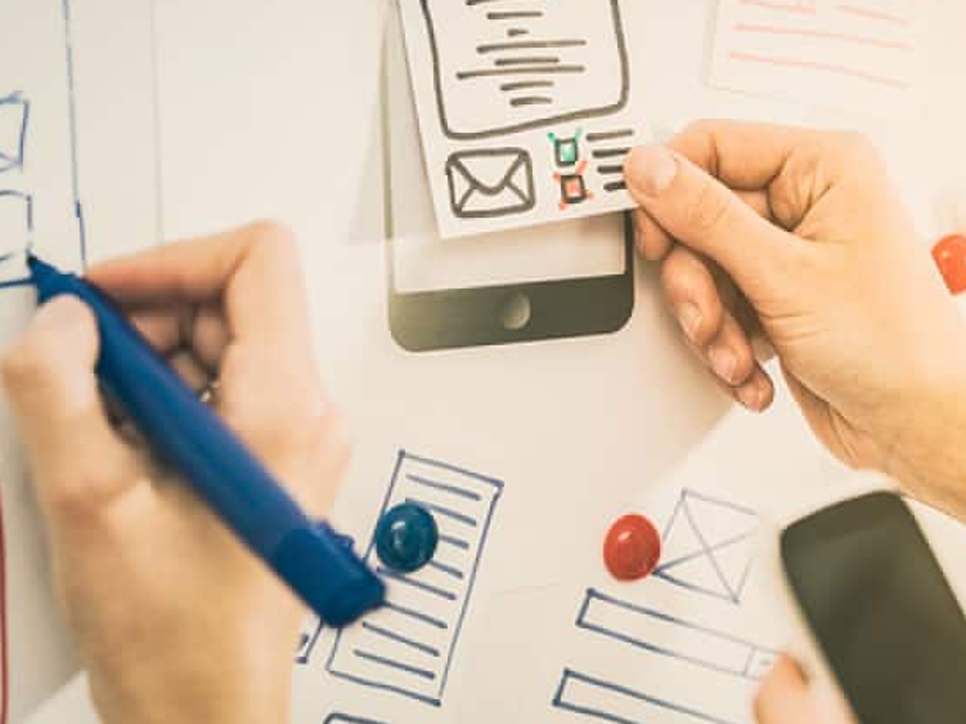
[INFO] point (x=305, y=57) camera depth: 41.8 cm
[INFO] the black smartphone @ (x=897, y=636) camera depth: 47.4 cm
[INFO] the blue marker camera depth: 36.0 cm
